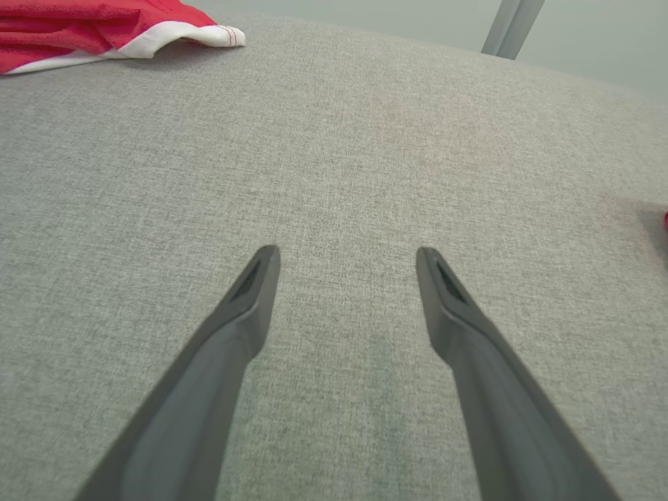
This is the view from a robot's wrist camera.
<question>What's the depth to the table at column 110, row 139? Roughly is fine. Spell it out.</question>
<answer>seven inches</answer>
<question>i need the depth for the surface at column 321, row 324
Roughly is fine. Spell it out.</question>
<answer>five inches</answer>
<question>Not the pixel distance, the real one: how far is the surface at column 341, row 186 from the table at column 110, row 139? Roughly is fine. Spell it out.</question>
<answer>five inches</answer>
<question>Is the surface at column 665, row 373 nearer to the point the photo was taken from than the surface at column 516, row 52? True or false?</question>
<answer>true</answer>
